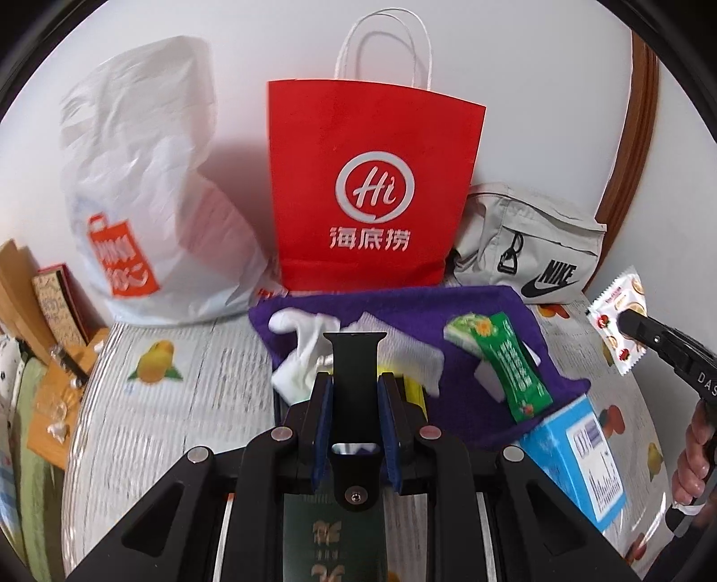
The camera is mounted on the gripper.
<question>The spot at pixel 179,424 is how far from the camera? Round it. Write numbers in words.</question>
<answer>twenty-three centimetres</answer>
<question>The spot at pixel 494,142 is how far from the camera? Round it. Write numbers in words.</question>
<answer>thirty-five centimetres</answer>
<question>The spot at pixel 285,178 is how far from the camera? Round it. Write numbers in words.</question>
<answer>twenty-six centimetres</answer>
